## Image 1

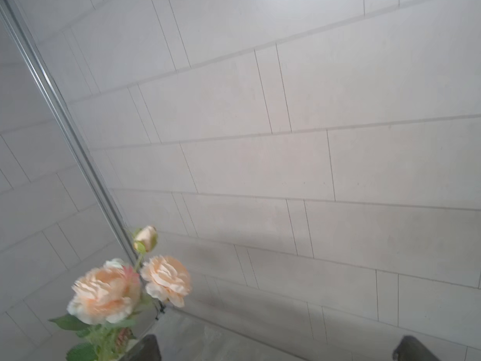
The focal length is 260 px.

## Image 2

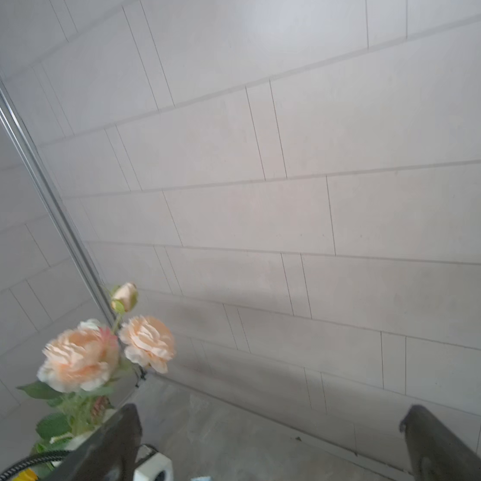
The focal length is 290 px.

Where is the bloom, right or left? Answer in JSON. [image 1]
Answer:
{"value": "left"}
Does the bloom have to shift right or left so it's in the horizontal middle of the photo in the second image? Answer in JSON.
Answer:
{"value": "right"}
